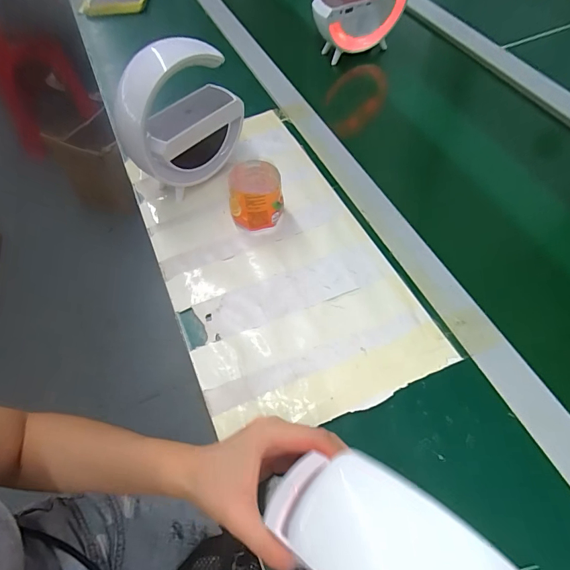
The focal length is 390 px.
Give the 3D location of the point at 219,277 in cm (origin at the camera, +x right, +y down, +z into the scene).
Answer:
(-7.3, -0.8, 42.9)

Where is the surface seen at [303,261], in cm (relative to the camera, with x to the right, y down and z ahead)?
(2.0, -2.6, 43.9)

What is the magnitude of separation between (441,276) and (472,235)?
26.6 cm

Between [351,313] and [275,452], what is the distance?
178 millimetres

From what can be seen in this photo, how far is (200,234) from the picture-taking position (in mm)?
465

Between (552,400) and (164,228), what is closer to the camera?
(552,400)

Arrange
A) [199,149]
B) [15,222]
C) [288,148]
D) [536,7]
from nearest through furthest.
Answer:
1. [199,149]
2. [288,148]
3. [536,7]
4. [15,222]

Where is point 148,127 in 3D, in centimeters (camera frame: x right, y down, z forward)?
(-15.5, -17.8, 43.6)

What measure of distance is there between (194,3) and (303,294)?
2.447 feet

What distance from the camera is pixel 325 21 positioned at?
2.027 ft

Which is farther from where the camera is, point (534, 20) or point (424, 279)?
point (534, 20)

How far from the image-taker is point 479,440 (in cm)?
33.6

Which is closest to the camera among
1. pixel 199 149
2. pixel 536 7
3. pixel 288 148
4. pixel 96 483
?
pixel 96 483

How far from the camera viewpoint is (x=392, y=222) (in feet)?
1.550

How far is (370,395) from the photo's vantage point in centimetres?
35.5

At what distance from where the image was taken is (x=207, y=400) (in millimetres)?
361

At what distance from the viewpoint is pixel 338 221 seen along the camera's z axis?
472 millimetres

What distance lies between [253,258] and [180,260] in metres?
0.084

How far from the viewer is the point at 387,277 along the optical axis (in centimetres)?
42.9

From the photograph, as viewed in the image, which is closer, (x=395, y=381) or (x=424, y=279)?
(x=395, y=381)

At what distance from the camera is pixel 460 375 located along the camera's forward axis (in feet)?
1.204

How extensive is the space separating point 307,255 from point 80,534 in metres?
0.384

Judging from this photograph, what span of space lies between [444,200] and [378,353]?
37.7cm
